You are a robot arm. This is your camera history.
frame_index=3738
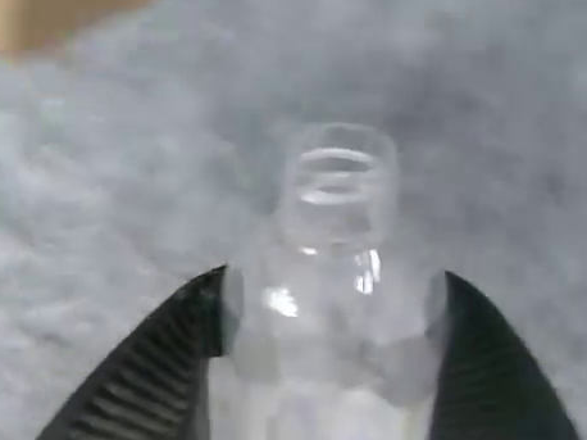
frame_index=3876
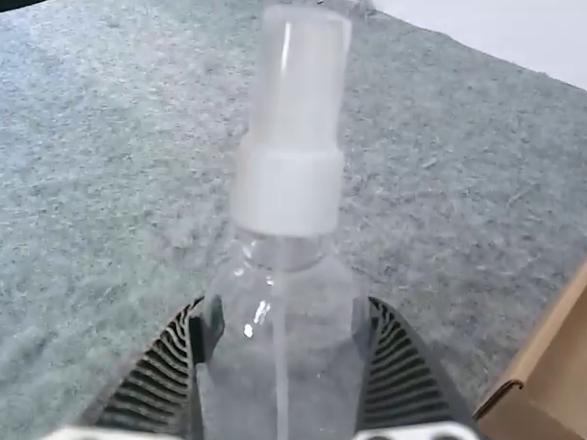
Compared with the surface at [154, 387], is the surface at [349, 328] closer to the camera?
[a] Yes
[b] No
b
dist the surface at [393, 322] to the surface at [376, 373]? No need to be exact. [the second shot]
2 cm.
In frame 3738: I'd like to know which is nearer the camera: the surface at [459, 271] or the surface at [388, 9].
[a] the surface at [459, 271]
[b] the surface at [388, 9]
b
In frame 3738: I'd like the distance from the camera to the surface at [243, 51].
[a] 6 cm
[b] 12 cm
b
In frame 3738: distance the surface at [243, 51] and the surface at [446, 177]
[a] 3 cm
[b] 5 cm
b
